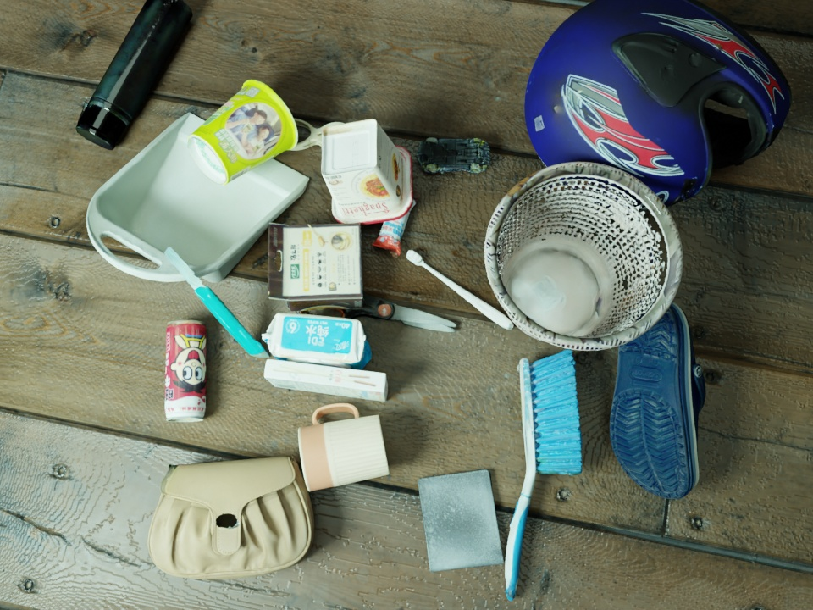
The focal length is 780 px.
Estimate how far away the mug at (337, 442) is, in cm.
101.4
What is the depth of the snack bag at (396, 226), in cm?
109.9
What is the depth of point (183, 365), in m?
1.024
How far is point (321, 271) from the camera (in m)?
1.030
